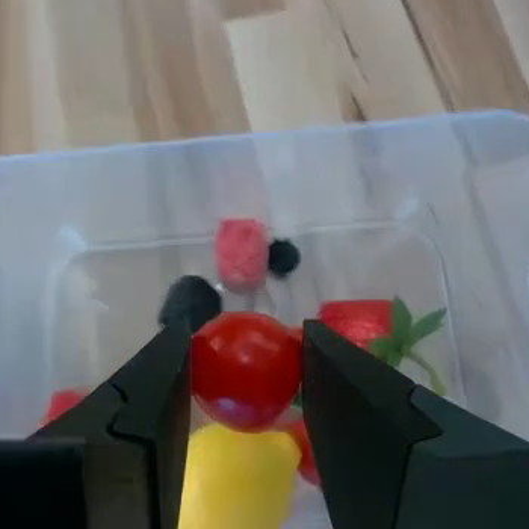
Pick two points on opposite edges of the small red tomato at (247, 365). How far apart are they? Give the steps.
Actual size ~ 2.4 cm
Endpoints: (247, 312), (247, 430)
Apparent size = 430 - 312 = 118 px
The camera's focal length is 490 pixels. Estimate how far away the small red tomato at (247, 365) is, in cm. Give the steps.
Distance from the camera = focal length * actual size / apparent size = 490 * 2.4 / 118 = 10.0 cm
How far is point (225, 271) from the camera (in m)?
0.194
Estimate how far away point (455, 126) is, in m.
0.217
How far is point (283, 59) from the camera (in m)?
0.228
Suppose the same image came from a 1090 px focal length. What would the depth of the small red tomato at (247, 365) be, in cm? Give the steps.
Distance from the camera = focal length * actual size / apparent size = 1090 * 2.4 / 118 = 22.2 cm
